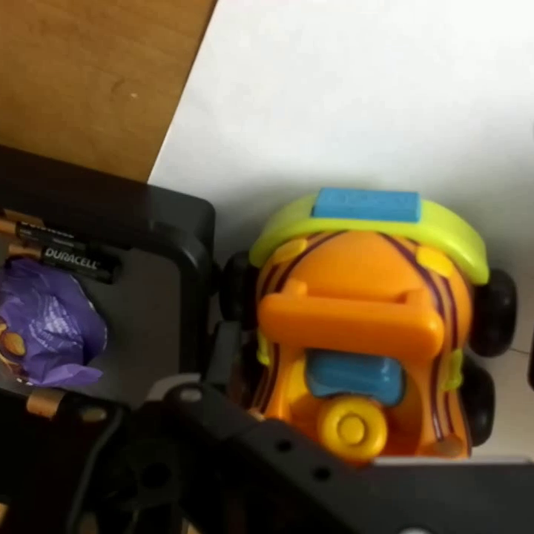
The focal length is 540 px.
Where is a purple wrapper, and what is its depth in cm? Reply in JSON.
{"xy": [47, 319], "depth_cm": 22.0}
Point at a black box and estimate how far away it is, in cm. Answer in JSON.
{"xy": [143, 319], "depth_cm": 23.7}
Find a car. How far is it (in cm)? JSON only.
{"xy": [363, 290], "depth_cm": 14.5}
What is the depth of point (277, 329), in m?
0.147
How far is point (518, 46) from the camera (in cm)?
14.5
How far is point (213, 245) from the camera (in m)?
0.203
